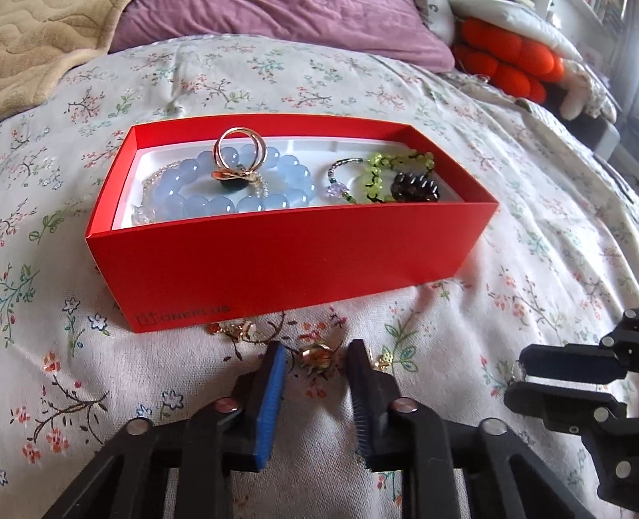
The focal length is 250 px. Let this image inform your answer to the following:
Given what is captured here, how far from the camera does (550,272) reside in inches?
7.40

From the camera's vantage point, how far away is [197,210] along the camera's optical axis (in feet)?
0.358

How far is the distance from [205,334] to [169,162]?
0.294 feet

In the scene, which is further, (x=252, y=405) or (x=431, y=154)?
(x=431, y=154)

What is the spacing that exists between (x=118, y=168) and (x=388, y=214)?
0.378 ft

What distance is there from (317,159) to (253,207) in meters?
0.062

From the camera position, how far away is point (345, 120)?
0.539ft

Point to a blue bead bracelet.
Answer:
(224, 187)

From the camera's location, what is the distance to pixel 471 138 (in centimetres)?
32.3

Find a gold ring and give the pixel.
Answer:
(237, 159)

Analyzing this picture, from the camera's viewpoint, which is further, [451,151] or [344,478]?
[451,151]

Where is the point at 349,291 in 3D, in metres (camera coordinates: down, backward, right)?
(0.011, -0.137, 0.014)

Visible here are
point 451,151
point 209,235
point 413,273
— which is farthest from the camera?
point 451,151

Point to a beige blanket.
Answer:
(43, 43)

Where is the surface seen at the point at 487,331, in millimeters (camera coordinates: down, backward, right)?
(35, -144, 94)

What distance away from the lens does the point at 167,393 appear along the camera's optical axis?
0.098 meters

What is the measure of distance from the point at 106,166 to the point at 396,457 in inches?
9.43

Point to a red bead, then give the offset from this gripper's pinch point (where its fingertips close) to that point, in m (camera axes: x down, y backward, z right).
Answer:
(215, 328), offset (-0.008, 0.009, -0.046)

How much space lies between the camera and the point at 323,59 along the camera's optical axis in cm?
34.0

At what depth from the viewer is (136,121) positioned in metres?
0.210

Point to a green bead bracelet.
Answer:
[383, 168]

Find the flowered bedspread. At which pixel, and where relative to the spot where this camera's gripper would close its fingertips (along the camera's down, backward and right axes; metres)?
(519, 248), offset (-0.051, -0.066, 0.161)

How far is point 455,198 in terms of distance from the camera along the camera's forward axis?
15.0 cm
